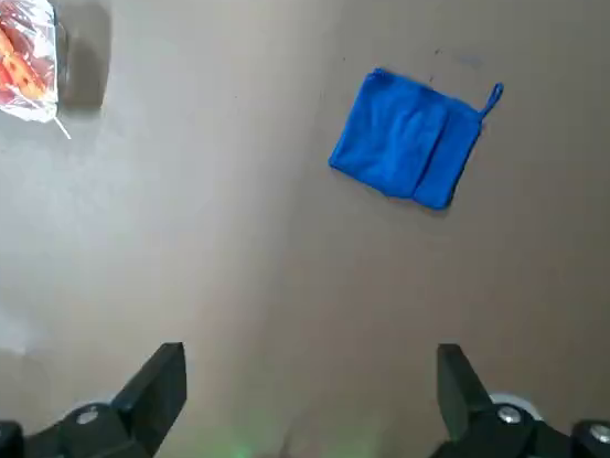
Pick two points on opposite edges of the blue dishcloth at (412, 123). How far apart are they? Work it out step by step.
Physical size ≈ 16.7 cm
Endpoints: (357, 97), (469, 151)
Apparent size = √((469 - 357)² + (151 - 97)²) = 124 px
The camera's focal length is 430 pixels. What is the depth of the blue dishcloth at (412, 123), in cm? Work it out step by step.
Distance = focal length × physical size / apparent size = 430 × 16.7 / 124 = 57.9 cm
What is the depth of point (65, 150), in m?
0.600
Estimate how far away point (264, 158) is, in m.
0.594
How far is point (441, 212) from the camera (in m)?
0.601
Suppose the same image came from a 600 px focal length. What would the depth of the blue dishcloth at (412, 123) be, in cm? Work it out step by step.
Distance = focal length × physical size / apparent size = 600 × 16.7 / 124 = 80.8 cm
